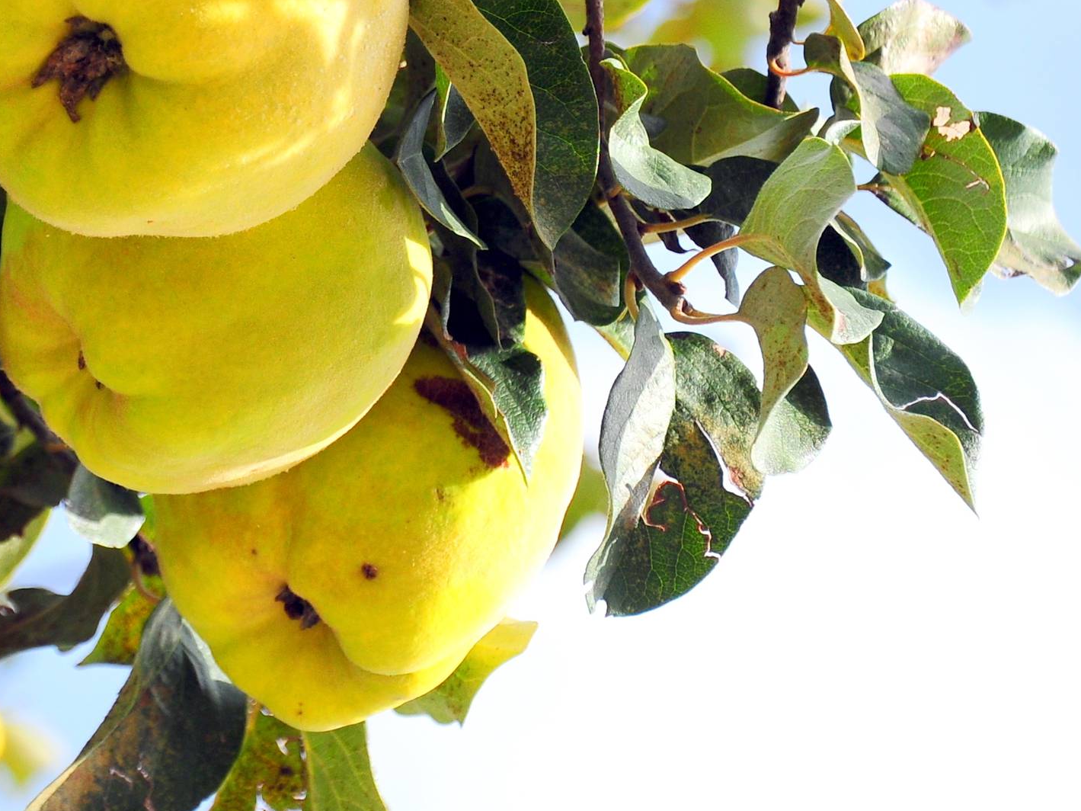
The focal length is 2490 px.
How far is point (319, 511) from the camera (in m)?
0.480
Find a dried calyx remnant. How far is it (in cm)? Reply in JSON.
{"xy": [81, 63], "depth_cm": 39.0}
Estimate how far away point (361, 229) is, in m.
0.442
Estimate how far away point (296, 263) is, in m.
0.434
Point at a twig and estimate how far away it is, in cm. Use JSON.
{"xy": [780, 23], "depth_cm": 52.6}
